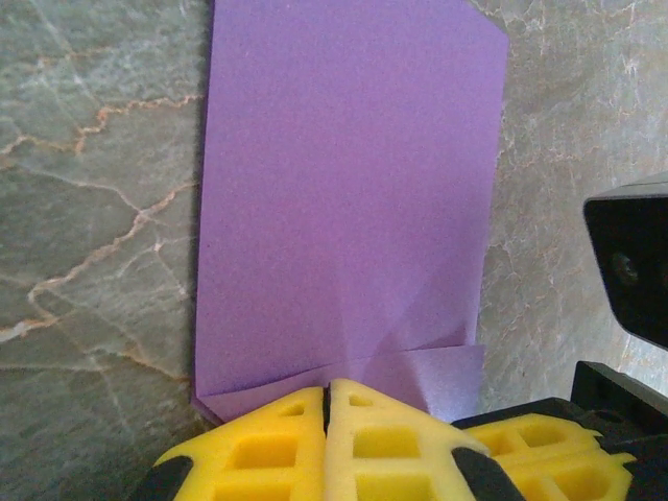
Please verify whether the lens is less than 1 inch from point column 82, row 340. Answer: No
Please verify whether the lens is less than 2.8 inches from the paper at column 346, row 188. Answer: No
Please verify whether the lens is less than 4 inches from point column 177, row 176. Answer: Yes
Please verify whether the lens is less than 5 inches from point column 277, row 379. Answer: Yes
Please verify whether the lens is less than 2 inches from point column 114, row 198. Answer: No
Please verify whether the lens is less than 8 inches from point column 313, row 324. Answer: Yes
